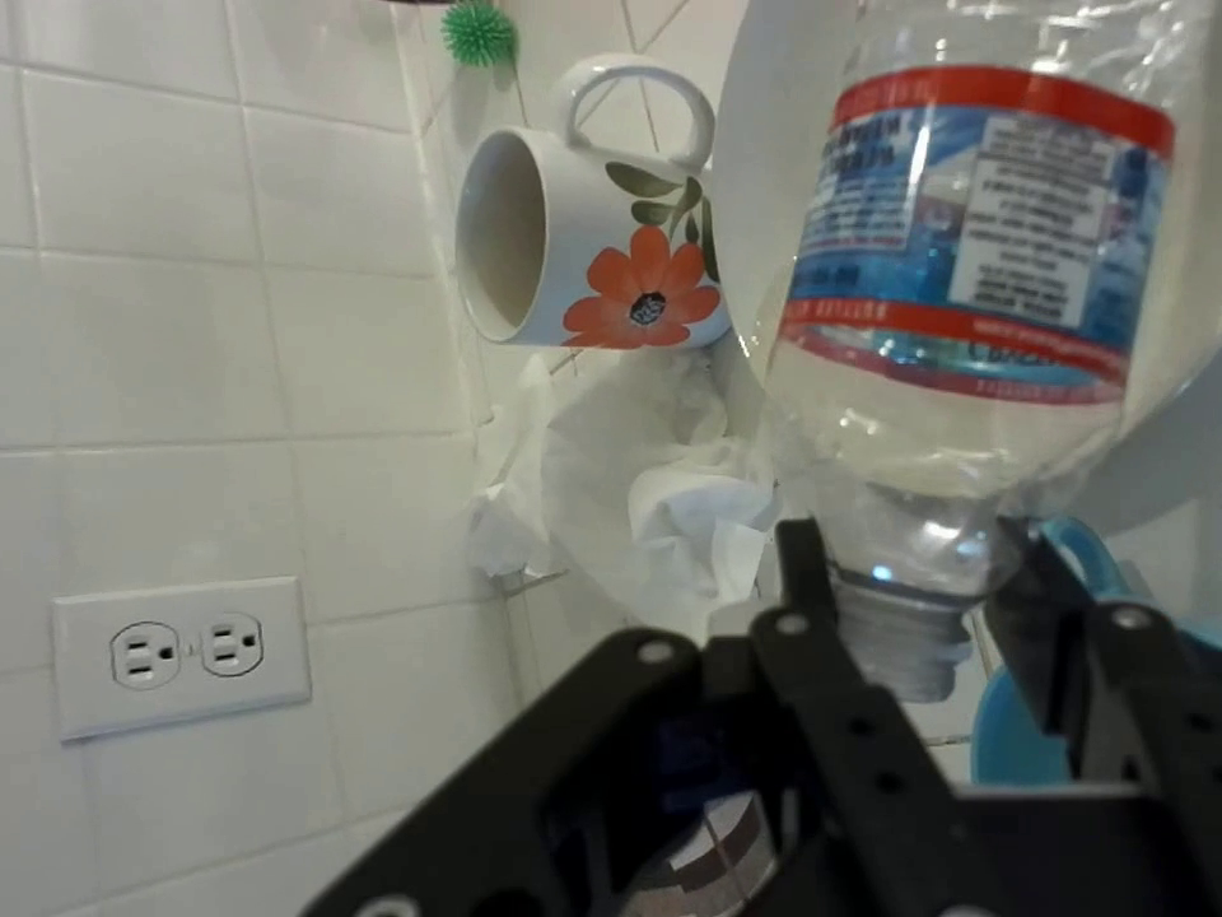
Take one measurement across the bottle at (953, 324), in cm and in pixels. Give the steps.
Actual span ≈ 5.5 cm
Edge pixels: (789, 286), (1128, 366)
Span in the image = √((1128 - 789)² + (366 - 286)²) = 348 px
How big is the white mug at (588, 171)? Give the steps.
Actual span ≈ 10.5 cm
Edge pixels: (584, 59), (595, 346)
Span in the image = √((595 - 584)² + (346 - 59)²) = 287 px
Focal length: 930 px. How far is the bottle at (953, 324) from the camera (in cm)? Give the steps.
Distance = focal length · actual span / span in the image = 930 · 5.5 / 348 = 14.7 cm
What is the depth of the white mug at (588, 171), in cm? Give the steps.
Distance = focal length · actual span / span in the image = 930 · 10.5 / 287 = 34.0 cm
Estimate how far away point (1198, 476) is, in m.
0.26
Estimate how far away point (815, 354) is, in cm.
15.0
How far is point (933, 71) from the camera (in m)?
0.14
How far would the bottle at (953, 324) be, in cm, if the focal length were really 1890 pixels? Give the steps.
Distance = focal length · actual span / span in the image = 1890 · 5.5 / 348 = 29.9 cm
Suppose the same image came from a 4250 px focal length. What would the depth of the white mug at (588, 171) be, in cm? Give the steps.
Distance = focal length · actual span / span in the image = 4250 · 10.5 / 287 = 155.5 cm
